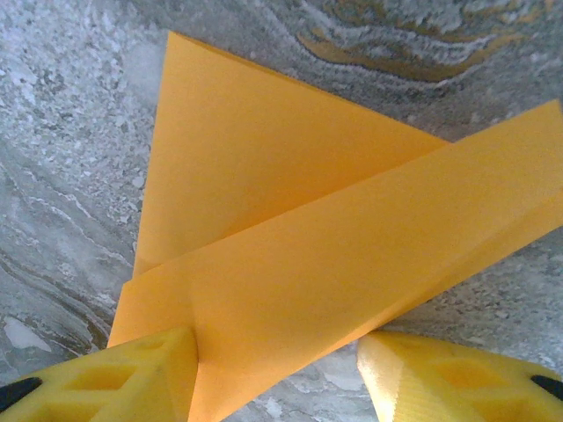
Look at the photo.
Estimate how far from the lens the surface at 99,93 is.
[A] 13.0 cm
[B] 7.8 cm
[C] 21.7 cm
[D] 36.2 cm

[B]

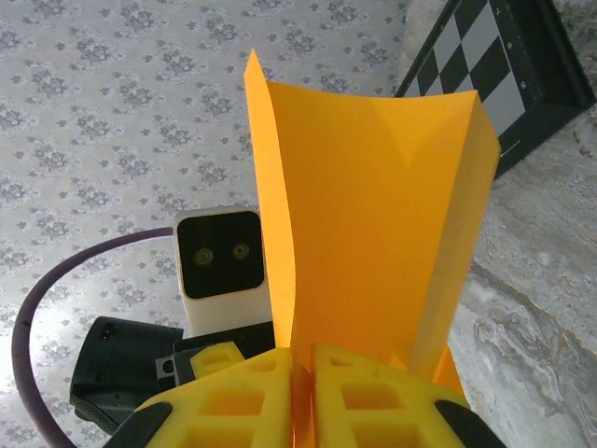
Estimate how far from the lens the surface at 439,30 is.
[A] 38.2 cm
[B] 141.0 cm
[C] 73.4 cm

[A]

